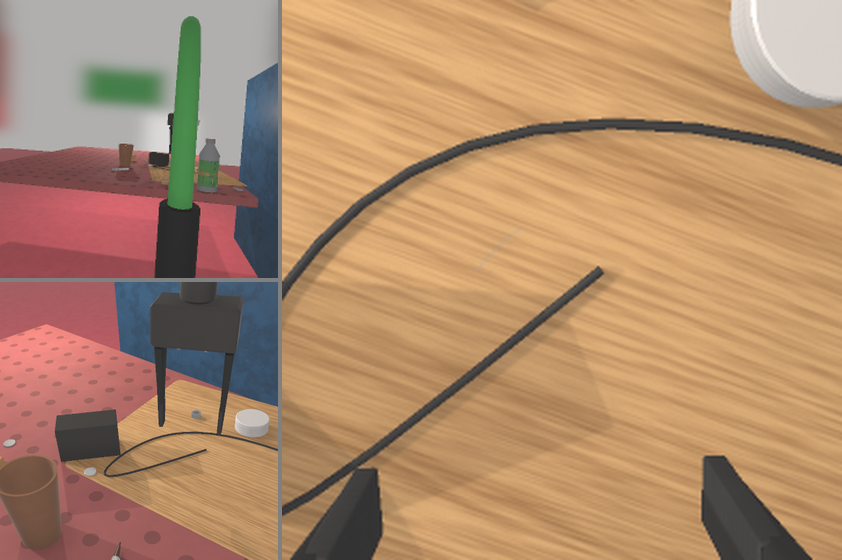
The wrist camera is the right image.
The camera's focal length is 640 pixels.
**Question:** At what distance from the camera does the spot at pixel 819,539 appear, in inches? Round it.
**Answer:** It's about 9in away.

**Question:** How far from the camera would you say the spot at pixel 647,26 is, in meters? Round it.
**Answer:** Roughly 0.20m.

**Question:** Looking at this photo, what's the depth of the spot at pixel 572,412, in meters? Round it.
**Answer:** 0.22m or so.

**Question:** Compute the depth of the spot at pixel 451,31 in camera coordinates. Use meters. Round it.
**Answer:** Close to 0.20m.

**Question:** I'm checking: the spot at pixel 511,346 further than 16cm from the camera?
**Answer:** yes

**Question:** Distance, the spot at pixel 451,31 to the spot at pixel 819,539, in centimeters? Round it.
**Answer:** About 22cm, straight-line.

